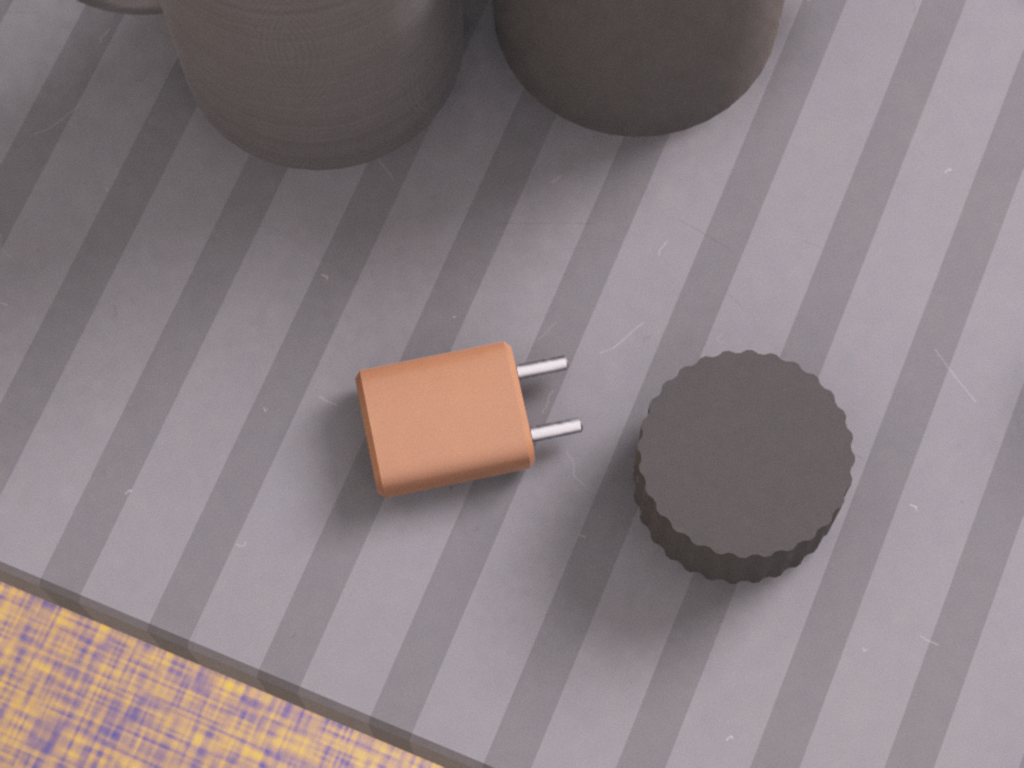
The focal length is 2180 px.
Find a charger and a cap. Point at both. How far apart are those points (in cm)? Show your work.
Charger: pixel (452, 418), depth ≈ 60.8 cm
Cap: pixel (742, 466), depth ≈ 58.7 cm
Gap across the image ≈ 8.0 cm
Depth gap = 60.8 - 58.7 = 2.1 cm
Distance = √(gap across the image² + depth gap²) = √(8.0² + 2.1²) = 8.3 cm
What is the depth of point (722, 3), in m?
0.581
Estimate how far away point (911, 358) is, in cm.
62.9
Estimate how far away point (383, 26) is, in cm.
57.8
